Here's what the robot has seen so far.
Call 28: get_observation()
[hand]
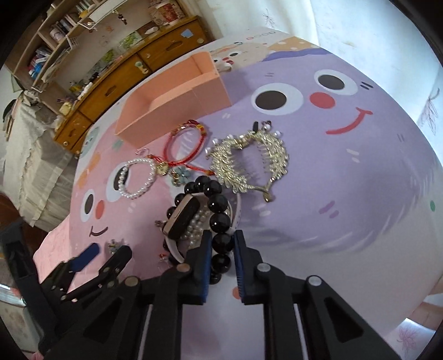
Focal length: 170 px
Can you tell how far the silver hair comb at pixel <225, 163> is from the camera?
0.160 m
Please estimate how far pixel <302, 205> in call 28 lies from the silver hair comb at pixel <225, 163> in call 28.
0.081 m
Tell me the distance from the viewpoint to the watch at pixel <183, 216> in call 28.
0.138 m
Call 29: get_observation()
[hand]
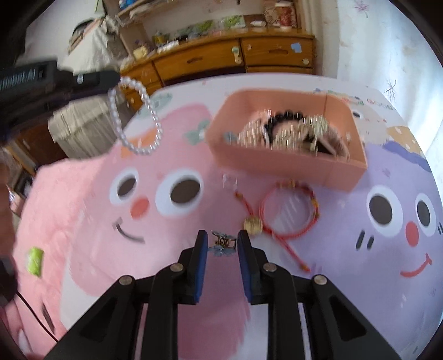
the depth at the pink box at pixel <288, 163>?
0.160 m
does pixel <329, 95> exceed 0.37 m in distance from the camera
no
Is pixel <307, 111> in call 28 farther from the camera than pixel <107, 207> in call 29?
no
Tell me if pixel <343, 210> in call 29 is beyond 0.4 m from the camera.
no
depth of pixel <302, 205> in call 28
0.132 m
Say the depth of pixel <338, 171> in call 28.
0.129 m
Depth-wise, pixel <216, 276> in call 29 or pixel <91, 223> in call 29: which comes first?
pixel <216, 276> in call 29
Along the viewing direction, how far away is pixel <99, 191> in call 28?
0.254 m
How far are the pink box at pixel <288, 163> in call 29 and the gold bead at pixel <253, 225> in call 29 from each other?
0.072 m
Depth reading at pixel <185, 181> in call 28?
0.179 m
